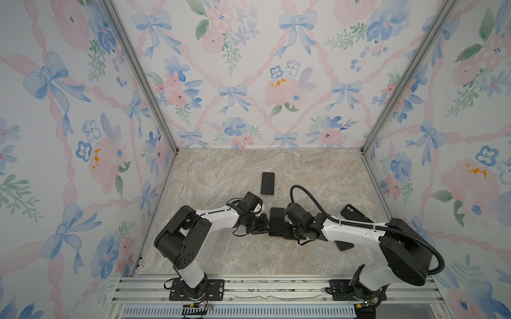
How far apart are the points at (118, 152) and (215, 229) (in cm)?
52.3
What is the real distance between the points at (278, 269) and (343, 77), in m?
0.905
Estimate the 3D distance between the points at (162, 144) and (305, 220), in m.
0.905
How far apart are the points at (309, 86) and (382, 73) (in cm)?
32.4
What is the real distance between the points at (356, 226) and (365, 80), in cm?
73.8
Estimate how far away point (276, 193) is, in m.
1.038
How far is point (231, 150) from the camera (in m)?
1.234
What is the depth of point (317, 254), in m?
0.849
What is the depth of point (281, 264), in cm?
82.1
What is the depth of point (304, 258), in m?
0.836
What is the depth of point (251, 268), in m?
0.810
